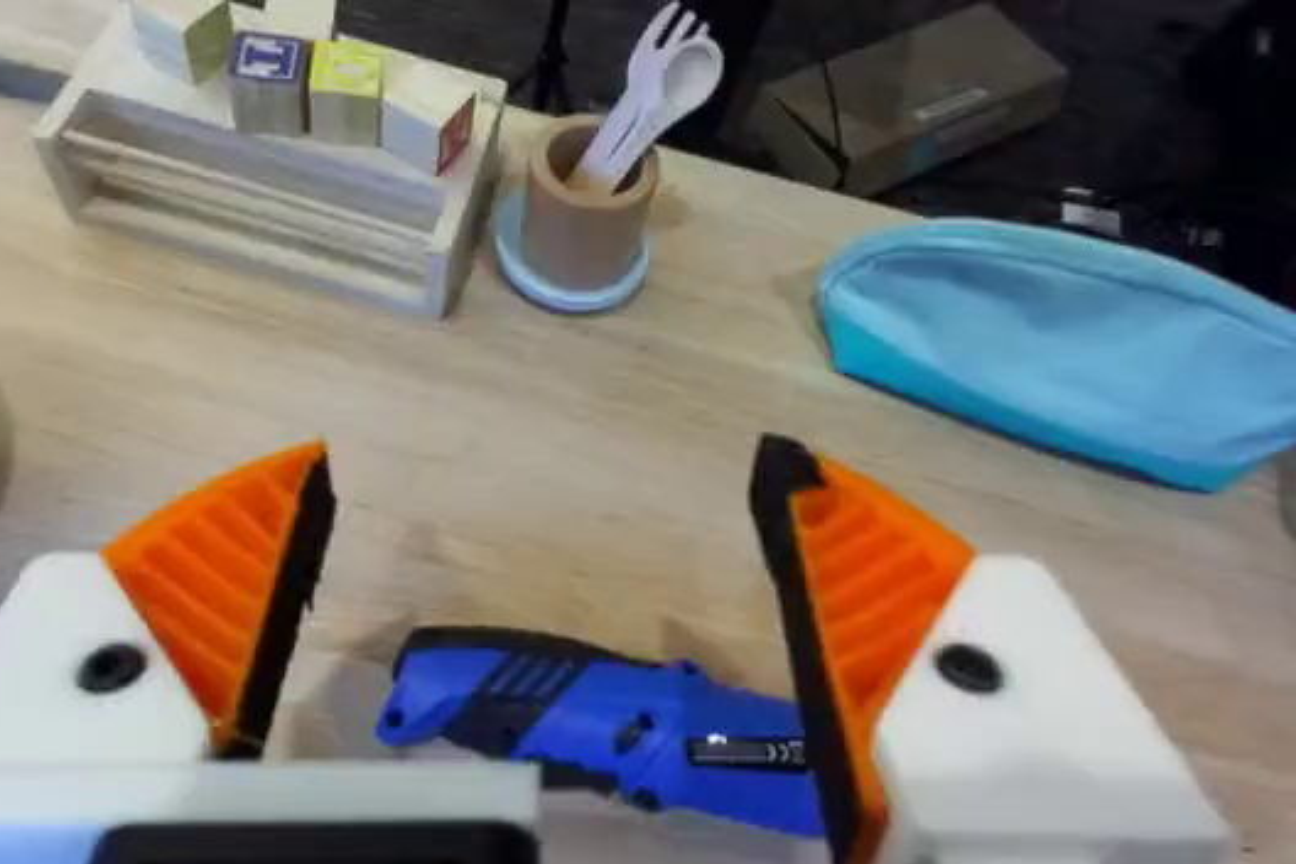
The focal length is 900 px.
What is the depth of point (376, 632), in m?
0.356
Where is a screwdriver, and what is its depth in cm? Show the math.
Position in the image: (585, 715)
Opposite edges: (597, 790), (625, 656)
Apparent span = sqrt((625 - 597)**2 + (790 - 656)**2) = 137 px
Physical span ~ 4.8 cm
Distance = focal length * physical span / apparent span = 900 * 4.8 / 137 = 31.5 cm
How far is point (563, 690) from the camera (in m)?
0.314
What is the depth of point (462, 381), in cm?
41.4
